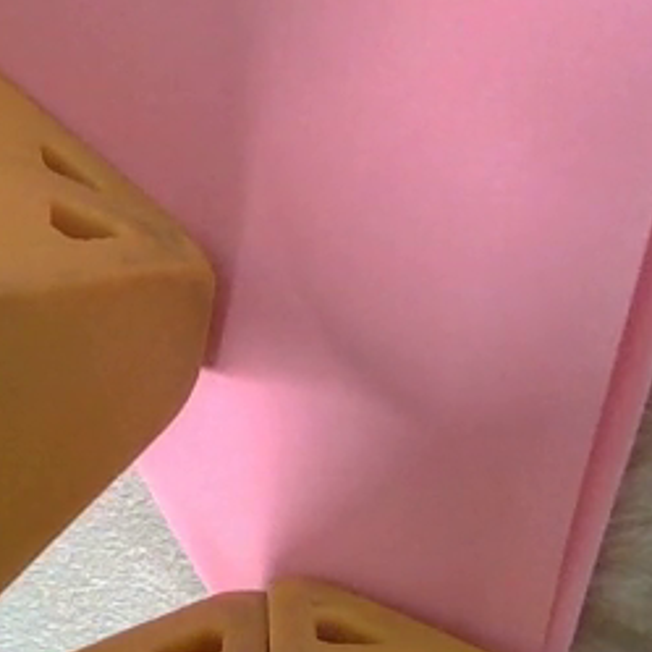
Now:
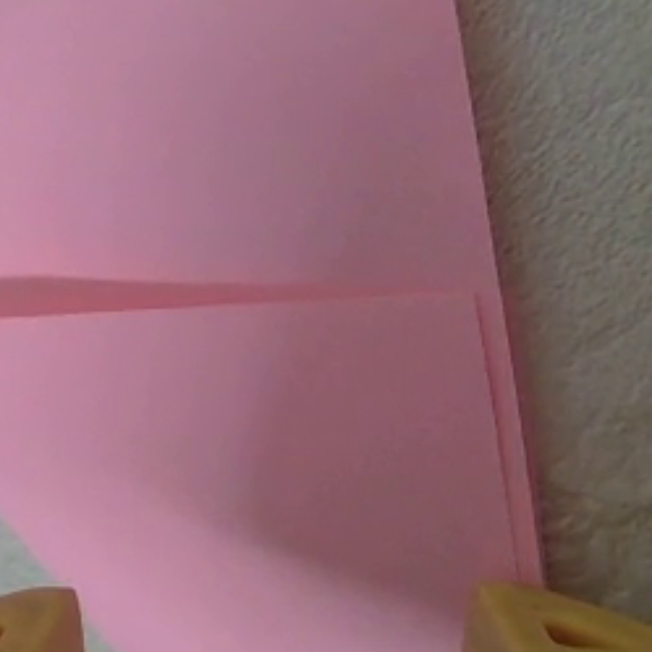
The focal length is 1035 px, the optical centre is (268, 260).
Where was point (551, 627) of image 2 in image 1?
on the gripper
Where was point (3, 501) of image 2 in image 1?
out of view
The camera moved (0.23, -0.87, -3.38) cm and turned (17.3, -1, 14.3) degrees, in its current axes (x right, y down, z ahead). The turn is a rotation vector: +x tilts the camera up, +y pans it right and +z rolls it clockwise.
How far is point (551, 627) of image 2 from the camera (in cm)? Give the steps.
In image 1: it moves with the camera, so can't triangulate
Estimated depth ≈ 8.2 cm
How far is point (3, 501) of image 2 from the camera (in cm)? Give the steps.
In image 1: out of view, so can't triangulate
Estimated depth ≈ 13.8 cm
